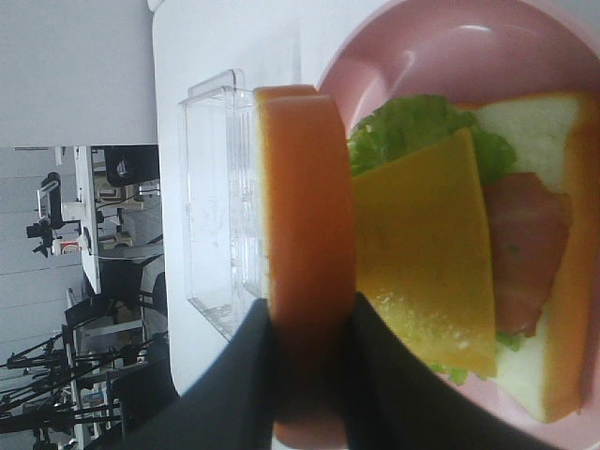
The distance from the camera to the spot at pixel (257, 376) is 0.081 metres.
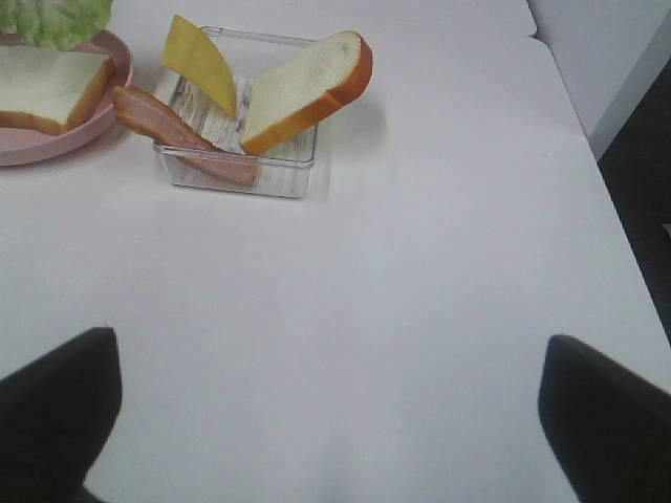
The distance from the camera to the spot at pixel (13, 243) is 0.406 metres.
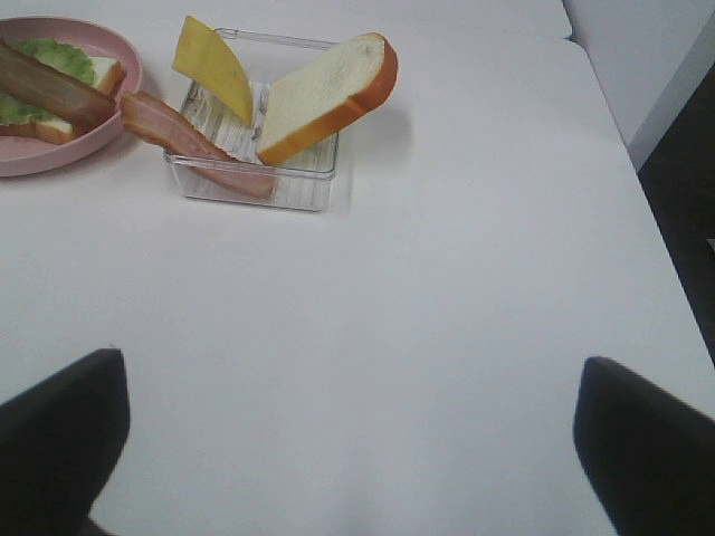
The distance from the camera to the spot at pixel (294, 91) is 0.487 metres.
